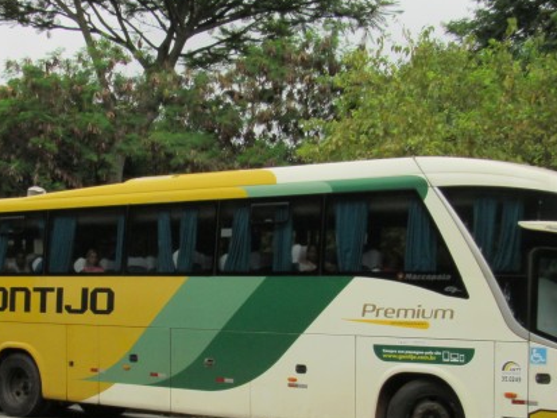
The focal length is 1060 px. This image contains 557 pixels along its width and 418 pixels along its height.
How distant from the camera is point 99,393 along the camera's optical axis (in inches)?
588

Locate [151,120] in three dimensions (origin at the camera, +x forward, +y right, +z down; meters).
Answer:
(27.58, -3.30, -2.30)

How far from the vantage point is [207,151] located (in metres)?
26.4

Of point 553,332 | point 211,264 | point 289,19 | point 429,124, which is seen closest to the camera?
point 553,332

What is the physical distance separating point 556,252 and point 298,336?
3.40 meters

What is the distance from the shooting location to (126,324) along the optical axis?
1454cm

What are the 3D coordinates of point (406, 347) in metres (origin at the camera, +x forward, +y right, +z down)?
(11.88, 1.44, 1.56)

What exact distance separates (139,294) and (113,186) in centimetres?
169

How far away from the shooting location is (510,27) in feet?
60.2

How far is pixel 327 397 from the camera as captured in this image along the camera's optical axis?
1252 centimetres

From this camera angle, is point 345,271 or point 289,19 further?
point 289,19

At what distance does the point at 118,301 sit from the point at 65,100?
13026mm

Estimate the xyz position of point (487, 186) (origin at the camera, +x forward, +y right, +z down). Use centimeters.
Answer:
(1151, 229, -24)

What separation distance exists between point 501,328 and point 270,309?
3.10 m

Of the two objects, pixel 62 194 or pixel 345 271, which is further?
pixel 62 194

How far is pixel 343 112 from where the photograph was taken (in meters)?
20.2

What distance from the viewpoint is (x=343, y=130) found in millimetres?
18812

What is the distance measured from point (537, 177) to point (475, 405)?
2.53m

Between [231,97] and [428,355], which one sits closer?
[428,355]

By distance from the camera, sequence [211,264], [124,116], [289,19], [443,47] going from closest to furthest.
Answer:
[211,264]
[443,47]
[124,116]
[289,19]

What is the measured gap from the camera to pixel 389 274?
39.6 feet

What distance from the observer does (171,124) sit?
89.5ft

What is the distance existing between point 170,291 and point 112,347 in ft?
4.50
